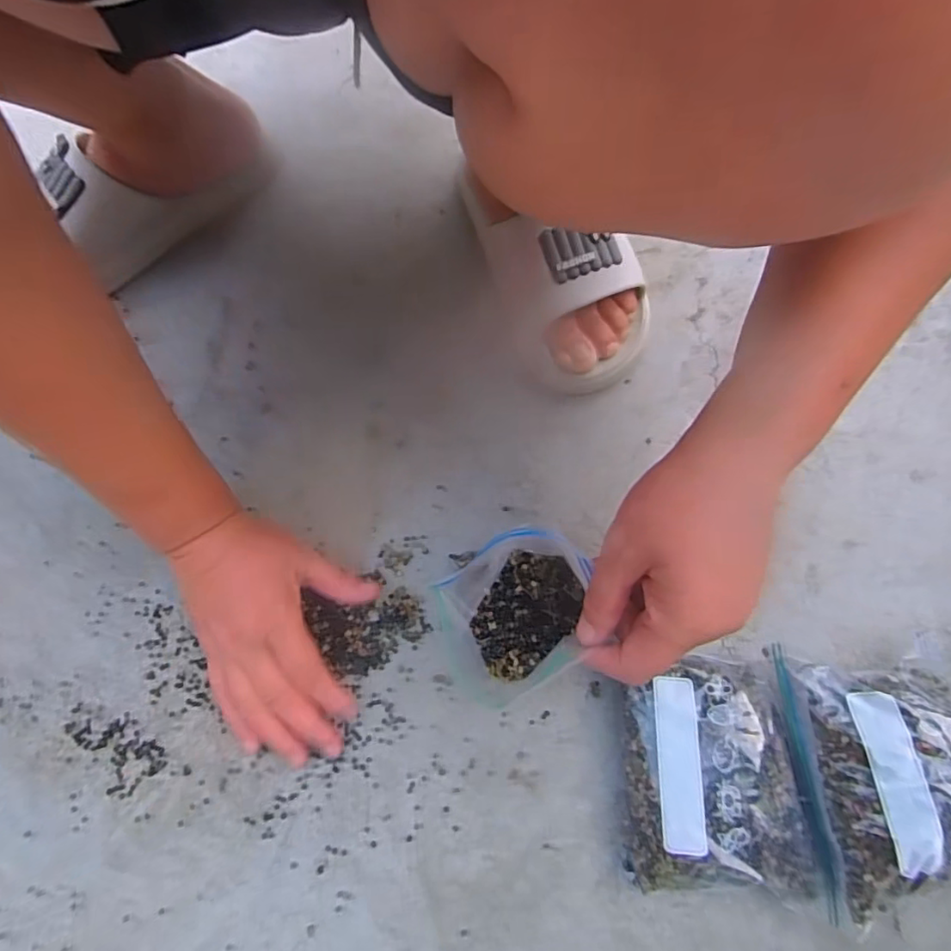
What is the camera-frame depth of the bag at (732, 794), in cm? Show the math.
Edges: (709, 658), (709, 886)
True span across the line of sight ≈ 14.4 cm
Span in the image = 886 - 658 = 228 px
Focal length ≈ 580 px
Depth = focal length · true span / span in the image = 580 · 14.4 / 228 = 36.6 cm
